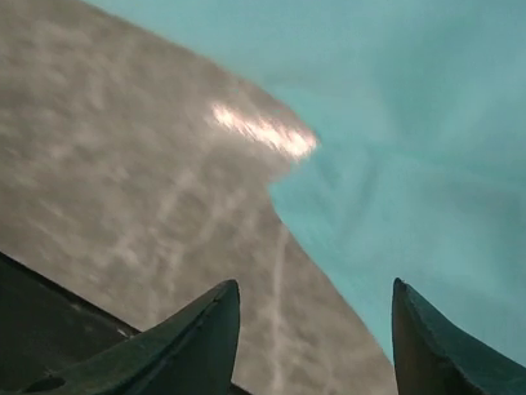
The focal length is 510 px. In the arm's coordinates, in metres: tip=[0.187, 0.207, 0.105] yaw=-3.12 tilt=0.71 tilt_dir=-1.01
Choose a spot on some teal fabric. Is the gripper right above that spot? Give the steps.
Teal fabric: at (515, 88)
Going straight down, the gripper lands at: (407, 217)
Gap right in the image ≈ 0.041 m
Gap up in the image ≈ 0.057 m
Image right, in the arm's axes = (cos(yaw), sin(yaw)) = (cos(-3.12), sin(-3.12)) = (-1.000, -0.022)
Image up, in the arm's axes = (-sin(yaw), cos(yaw)) = (0.022, -1.000)
Move = gap right × image right + gap up × image up = 0.041 × (-1.000, -0.022) + 0.057 × (0.022, -1.000) = (-0.040, -0.058) m
Target = tip + move = (0.187, 0.207) + (-0.040, -0.058) = (0.147, 0.149) m
Distance to move = √((-0.040)² + (-0.058)²) = 0.070 m
Lined up (within 0.02 m)? 0.070 ≥ 0.02, so no
